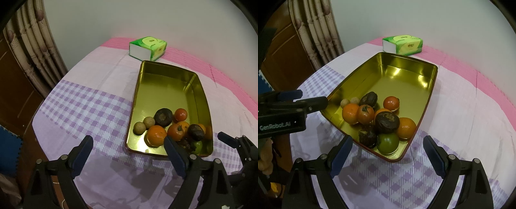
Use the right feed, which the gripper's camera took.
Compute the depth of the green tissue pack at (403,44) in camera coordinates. 11.2 in.
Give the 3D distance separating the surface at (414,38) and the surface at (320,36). 38.4 in or so.
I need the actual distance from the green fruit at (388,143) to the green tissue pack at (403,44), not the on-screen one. The distance is about 12.3 in.
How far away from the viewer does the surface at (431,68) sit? That's 8.8 in.
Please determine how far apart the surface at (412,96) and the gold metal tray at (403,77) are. Best guess: 2.8 in.
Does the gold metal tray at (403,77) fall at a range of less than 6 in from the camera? No.
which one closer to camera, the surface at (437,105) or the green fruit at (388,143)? Should be the green fruit at (388,143).
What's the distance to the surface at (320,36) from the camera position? Somewhere near 24.8 in.
